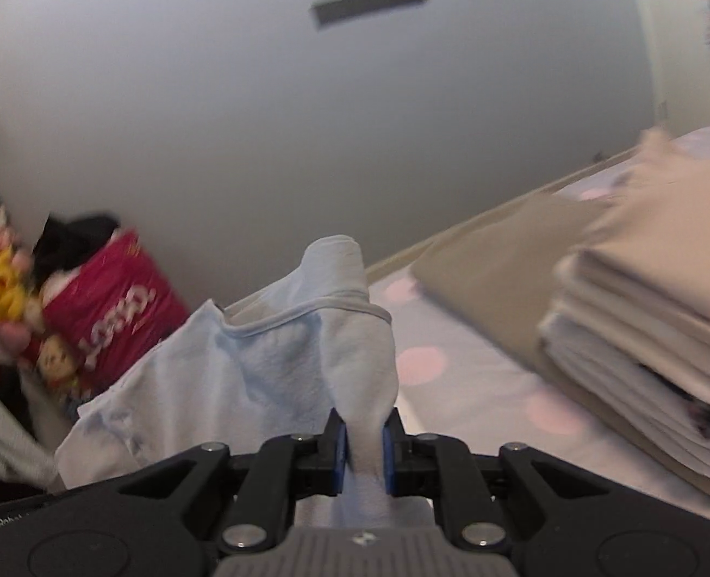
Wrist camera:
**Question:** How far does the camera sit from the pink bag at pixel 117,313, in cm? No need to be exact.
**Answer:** 101

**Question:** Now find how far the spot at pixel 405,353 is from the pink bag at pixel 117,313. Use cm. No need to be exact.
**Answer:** 89

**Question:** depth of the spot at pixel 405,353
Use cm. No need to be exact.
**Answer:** 51

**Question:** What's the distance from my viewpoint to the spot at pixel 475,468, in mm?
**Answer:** 78

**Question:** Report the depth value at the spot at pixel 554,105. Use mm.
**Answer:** 1425

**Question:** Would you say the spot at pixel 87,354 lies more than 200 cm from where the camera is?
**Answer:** no

